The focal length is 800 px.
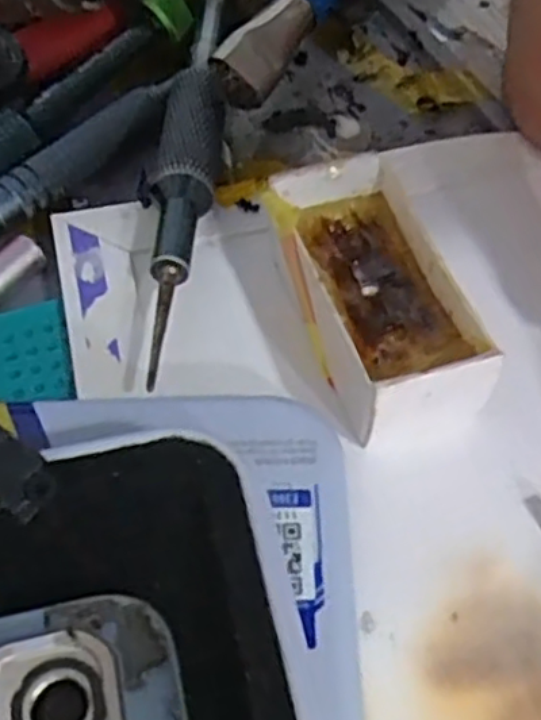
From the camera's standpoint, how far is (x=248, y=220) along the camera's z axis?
158mm

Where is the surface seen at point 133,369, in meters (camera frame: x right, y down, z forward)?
(-0.023, 0.002, 0.135)

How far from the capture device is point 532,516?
122 mm

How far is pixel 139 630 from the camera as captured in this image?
3.69 inches

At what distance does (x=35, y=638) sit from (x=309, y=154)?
118 millimetres

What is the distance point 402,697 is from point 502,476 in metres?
0.038

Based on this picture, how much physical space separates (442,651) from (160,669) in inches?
1.61

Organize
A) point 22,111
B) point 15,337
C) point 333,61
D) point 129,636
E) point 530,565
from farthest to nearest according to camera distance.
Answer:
point 333,61, point 22,111, point 15,337, point 530,565, point 129,636

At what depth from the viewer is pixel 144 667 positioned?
0.301 feet

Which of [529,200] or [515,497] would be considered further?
[529,200]

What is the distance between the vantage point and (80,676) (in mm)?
93

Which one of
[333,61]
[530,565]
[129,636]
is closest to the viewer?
[129,636]

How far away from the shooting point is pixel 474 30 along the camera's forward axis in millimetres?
213

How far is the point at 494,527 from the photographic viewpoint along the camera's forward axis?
0.396 ft

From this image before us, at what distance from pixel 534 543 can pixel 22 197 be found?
0.115 metres

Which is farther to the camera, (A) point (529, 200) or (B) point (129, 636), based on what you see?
(A) point (529, 200)

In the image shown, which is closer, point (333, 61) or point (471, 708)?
point (471, 708)

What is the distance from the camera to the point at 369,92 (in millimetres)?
189

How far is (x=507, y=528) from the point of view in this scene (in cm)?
12.1

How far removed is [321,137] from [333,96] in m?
0.014

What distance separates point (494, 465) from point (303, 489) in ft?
0.108

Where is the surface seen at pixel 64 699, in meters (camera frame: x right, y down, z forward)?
(-0.024, 0.039, 0.092)

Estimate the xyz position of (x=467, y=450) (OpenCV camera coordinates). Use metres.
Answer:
(0.031, 0.014, 0.127)
